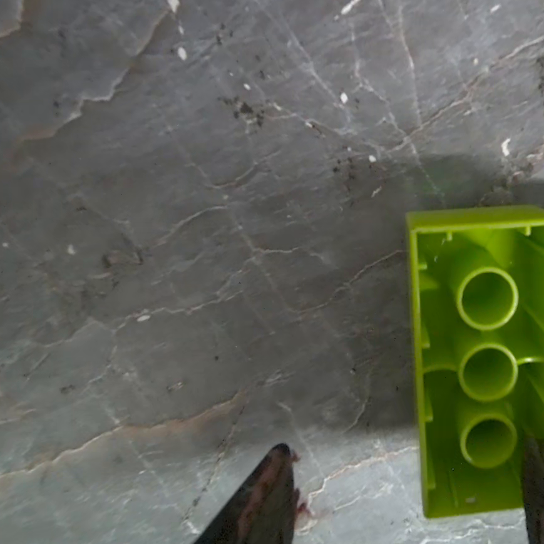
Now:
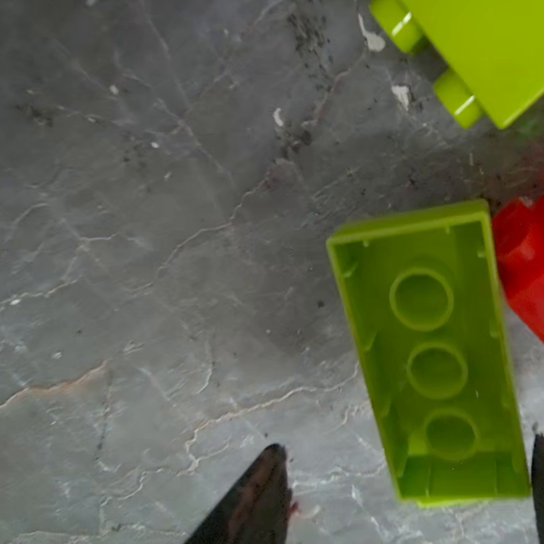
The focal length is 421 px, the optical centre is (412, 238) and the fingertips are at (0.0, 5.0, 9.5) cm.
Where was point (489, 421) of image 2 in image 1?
out of view
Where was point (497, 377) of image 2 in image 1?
out of view
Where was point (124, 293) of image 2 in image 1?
[287, 315]
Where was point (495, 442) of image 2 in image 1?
out of view
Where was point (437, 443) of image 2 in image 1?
out of view
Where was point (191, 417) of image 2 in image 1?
[325, 462]
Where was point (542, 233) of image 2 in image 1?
out of view
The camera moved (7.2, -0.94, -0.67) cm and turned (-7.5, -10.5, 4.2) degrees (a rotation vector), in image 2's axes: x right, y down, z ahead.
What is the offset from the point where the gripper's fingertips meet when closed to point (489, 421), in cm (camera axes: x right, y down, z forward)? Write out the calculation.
Match in image 1: out of view, so can't triangulate
Depth by eye: about 10.1 cm
Right of the camera: about 1.9 cm
Down from the camera: about 4.1 cm
From the fingertips = (right, down, depth) - fingertips = (1.9, 4.1, 10.1) - (0.0, 5.0, 9.5) = (1.9, -0.9, 0.6) cm
Between the fingers? maybe
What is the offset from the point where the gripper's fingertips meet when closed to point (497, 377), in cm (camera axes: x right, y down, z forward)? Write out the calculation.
Match in image 1: out of view, so can't triangulate
Depth by eye: about 9.6 cm
Right of the camera: about 1.9 cm
Down from the camera: about 3.0 cm
From the fingertips = (right, down, depth) - fingertips = (1.9, 3.0, 9.6) - (0.0, 5.0, 9.5) = (1.9, -2.0, 0.1) cm
Between the fingers? maybe
